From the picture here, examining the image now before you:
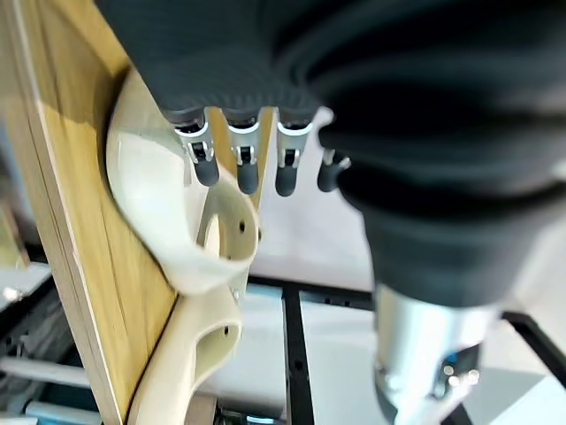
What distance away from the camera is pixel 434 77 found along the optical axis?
4.9cm

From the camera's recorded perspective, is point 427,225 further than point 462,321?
No

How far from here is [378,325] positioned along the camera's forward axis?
9.5 centimetres

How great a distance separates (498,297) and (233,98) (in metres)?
0.08

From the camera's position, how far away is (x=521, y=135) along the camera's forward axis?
1.83 inches

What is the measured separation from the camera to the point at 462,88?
48 mm

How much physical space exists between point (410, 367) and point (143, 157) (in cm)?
13.3

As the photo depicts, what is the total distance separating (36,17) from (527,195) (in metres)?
0.14

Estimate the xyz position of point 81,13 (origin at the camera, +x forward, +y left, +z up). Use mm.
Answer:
(101, 78, 80)

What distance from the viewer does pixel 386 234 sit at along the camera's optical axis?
0.200 feet

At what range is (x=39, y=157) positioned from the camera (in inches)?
3.75

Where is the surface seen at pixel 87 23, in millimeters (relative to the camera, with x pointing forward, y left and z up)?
(105, 78, 79)

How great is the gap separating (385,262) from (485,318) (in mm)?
37

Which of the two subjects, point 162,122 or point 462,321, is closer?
point 462,321

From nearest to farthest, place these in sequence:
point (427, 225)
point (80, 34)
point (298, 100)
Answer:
1. point (427, 225)
2. point (298, 100)
3. point (80, 34)

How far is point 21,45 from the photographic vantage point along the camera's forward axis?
0.261ft

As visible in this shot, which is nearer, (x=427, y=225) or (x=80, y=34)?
(x=427, y=225)

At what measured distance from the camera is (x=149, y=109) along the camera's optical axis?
0.12 metres

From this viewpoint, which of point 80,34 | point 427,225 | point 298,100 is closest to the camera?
point 427,225

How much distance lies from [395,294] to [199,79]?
77 mm

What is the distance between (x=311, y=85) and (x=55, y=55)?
0.09 m

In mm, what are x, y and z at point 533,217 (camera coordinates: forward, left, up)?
(52, -46, 2)

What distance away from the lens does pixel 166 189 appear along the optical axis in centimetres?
14.5
